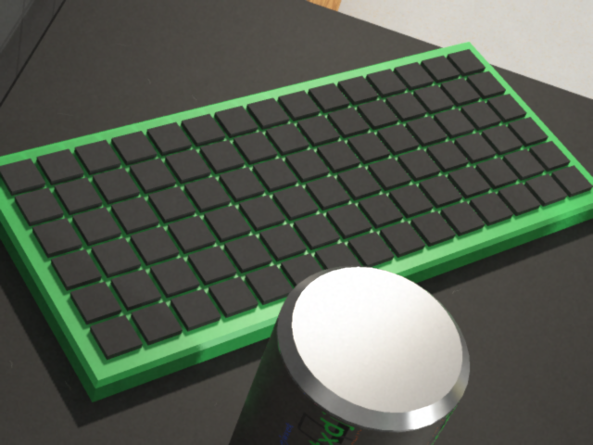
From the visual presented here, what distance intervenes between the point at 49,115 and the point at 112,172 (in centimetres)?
6.1

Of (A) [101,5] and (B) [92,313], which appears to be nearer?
(B) [92,313]

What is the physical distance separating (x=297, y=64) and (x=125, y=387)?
24.0 cm

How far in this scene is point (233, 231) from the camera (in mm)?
560

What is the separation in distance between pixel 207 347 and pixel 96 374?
50mm

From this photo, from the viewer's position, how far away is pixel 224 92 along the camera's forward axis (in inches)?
25.42

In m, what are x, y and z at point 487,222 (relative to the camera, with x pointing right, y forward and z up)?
(0.094, 0.606, 0.000)

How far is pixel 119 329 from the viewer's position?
1.667 ft

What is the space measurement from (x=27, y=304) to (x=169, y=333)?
64mm

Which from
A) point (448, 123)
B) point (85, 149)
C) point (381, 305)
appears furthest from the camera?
point (448, 123)

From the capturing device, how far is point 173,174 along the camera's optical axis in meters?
0.578

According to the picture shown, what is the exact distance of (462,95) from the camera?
0.665 meters

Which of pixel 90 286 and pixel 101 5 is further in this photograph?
pixel 101 5

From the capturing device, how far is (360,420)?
0.382 metres

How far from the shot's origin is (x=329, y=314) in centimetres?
40.3

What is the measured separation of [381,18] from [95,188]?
4.576 ft

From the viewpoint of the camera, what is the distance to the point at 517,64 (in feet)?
6.268

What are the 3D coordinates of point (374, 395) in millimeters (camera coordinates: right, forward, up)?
(25, 386, -54)

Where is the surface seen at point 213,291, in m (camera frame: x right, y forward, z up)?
(-0.036, 0.534, -0.030)

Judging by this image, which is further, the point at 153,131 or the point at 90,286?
the point at 153,131

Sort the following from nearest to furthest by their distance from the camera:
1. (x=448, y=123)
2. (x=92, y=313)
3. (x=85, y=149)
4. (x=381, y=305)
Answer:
(x=381, y=305) < (x=92, y=313) < (x=85, y=149) < (x=448, y=123)

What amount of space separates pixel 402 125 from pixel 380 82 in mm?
32

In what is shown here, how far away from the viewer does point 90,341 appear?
1.655 feet
